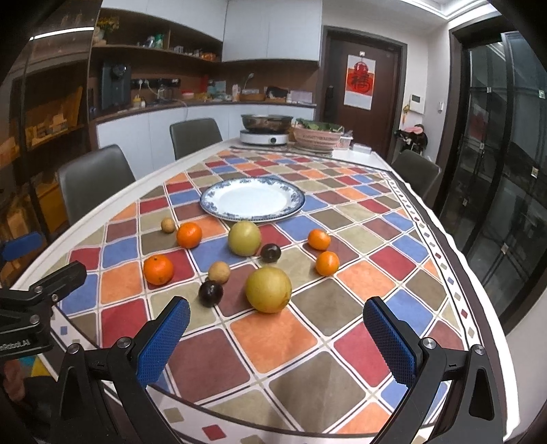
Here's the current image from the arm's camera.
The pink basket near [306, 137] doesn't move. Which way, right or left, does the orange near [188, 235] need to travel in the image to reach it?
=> right
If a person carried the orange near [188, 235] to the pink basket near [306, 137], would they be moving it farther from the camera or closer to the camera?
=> farther
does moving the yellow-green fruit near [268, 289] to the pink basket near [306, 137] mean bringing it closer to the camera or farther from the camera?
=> farther
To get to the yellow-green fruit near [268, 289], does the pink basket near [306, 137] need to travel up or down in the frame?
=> down
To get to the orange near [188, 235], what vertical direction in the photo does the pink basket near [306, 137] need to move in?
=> down
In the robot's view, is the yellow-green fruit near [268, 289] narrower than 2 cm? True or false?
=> false
